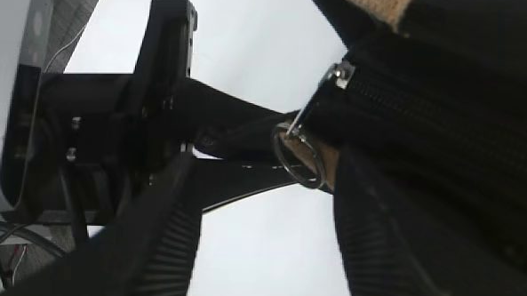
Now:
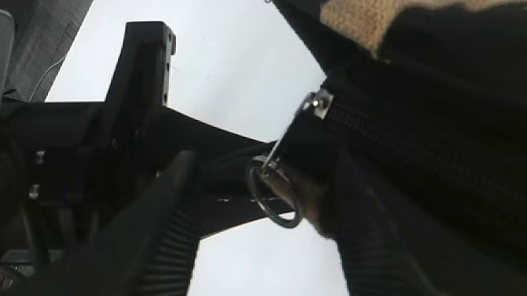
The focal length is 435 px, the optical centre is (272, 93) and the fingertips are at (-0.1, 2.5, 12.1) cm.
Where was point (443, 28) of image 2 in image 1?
[462, 4]
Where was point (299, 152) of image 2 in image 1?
[319, 119]
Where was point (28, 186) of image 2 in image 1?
[65, 149]
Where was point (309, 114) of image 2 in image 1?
[332, 84]
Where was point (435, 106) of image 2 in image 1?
[453, 78]
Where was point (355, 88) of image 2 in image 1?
[376, 60]
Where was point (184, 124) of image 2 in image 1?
[208, 94]
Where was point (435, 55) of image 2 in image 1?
[453, 30]
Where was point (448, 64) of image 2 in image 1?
[465, 38]
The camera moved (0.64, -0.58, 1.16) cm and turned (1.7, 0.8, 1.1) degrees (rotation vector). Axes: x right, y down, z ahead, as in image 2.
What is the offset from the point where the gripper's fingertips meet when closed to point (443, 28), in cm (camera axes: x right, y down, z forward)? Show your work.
In image 1: (462, 4)
Lens distortion: small
Corrected for the turn = (462, 4) rotated by (-1.7, -0.8, -1.1) degrees = (452, 14)
Parallax in y = 14 - 28 = -14 px
Pixels from centre = 14 - 93 = -79 px
Depth = (focal length × move down - pixels from centre × move ahead) / parallax = (435 × (-0.58) - (-79) × 1.16) / (-14) = (-252.3 - (-91.64)) / (-14) = -160.66 / (-14) = 11.5 cm
Right of the camera = (x - centre x) × depth / focal length = (443 - 272) × 11.5 / 435 = 4.5 cm
Down from the camera = (y - centre y) × depth / focal length = (28 - 93) × 11.5 / 435 = -1.7 cm
Offset = (right, down, depth) - fingertips = (4.5, -1.7, 11.5) - (-0.1, 2.5, 12.1) = (4.6, -4.2, -0.6) cm
Is that point where the fingertips would close? no
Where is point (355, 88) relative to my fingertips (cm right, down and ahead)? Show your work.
In image 1: (376, 60)
Lens distortion: small
Corrected for the turn = (376, 60) rotated by (-1.7, -0.8, -1.1) degrees = (369, 71)
Parallax in y = 71 - 88 = -17 px
Pixels from centre = 71 - 93 = -22 px
Depth = (focal length × move down - pixels from centre × move ahead) / parallax = (435 × (-0.58) - (-22) × 1.16) / (-17) = (-252.3 - (-25.52)) / (-17) = -226.78 / (-17) = 13.3 cm
Right of the camera = (x - centre x) × depth / focal length = (355 - 272) × 13.3 / 435 = 2.5 cm
Down from the camera = (y - centre y) × depth / focal length = (88 - 93) × 13.3 / 435 = -0.2 cm
Offset = (right, down, depth) - fingertips = (2.5, -0.2, 13.3) - (-0.1, 2.5, 12.1) = (2.6, -2.7, 1.2) cm
Is that point where the fingertips would close? no
